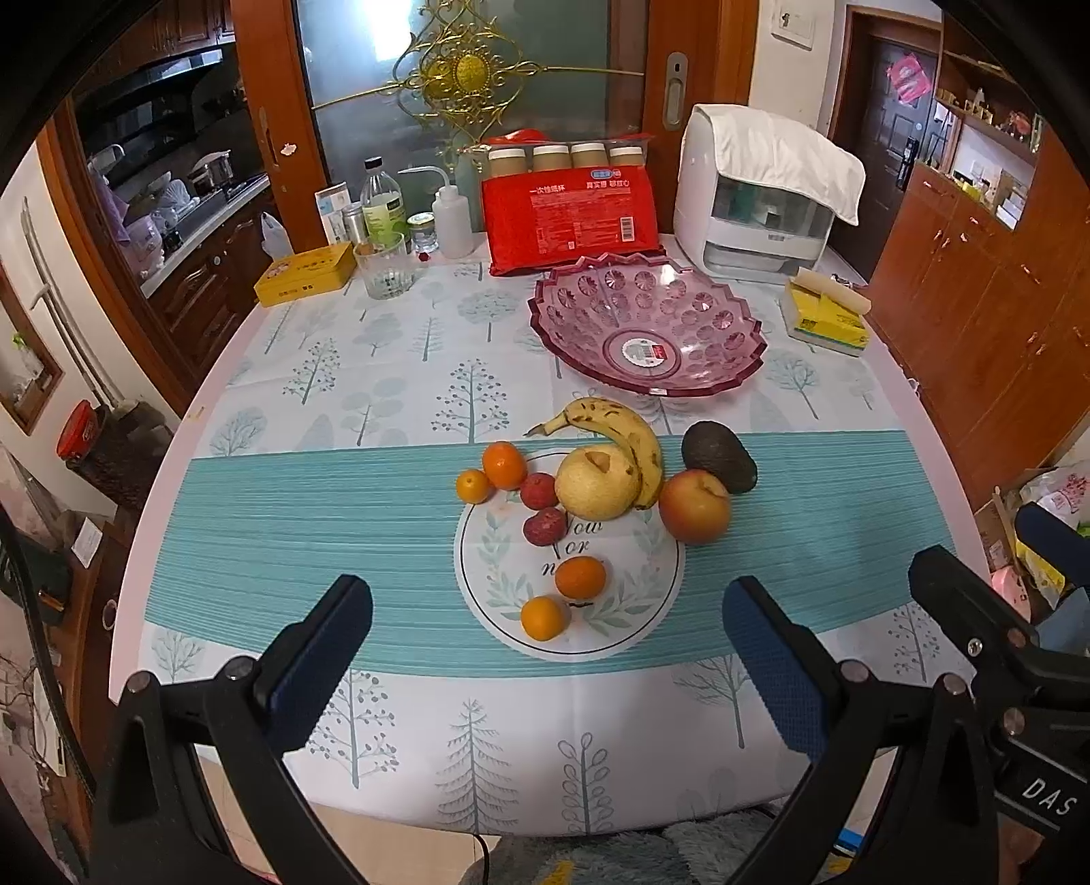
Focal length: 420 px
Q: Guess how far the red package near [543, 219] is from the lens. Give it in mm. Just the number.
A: 547
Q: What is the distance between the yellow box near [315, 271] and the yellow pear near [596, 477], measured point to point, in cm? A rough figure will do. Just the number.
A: 61
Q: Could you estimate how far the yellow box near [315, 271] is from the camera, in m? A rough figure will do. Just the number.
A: 0.59
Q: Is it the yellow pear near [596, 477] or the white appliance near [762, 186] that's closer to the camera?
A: yellow pear
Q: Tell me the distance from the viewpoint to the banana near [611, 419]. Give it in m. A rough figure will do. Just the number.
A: 0.41
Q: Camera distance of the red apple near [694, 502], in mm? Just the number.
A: 324
